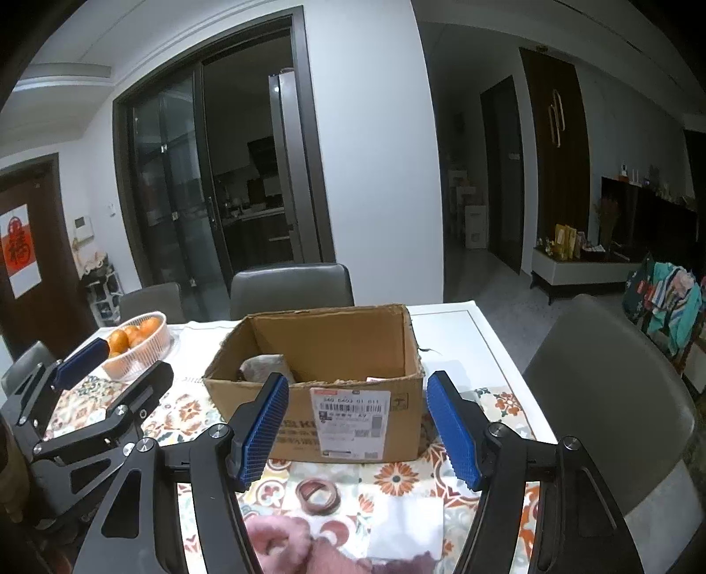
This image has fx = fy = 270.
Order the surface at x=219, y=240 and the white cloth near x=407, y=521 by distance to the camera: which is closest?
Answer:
white cloth near x=407, y=521
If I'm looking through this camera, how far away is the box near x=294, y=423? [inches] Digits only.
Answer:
10.4
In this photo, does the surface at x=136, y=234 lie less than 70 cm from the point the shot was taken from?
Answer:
no
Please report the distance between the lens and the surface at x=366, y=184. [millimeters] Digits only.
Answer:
1264
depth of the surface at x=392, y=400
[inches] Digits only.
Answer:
9.4
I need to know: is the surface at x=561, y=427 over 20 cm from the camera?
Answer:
yes
